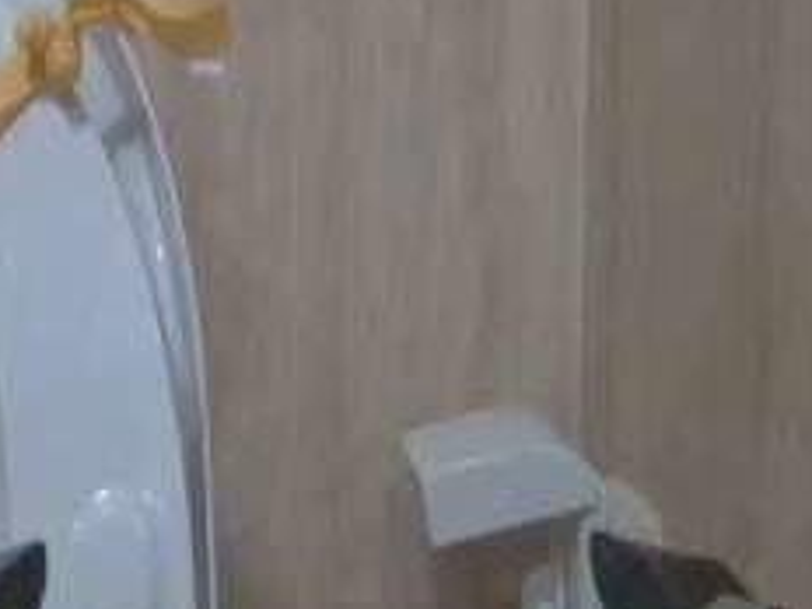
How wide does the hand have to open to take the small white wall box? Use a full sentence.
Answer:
To fit around the small white wall box, the fingers should spread 4 inches.
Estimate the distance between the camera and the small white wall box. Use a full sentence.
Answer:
The small white wall box has a depth from the camera of 28 inches.
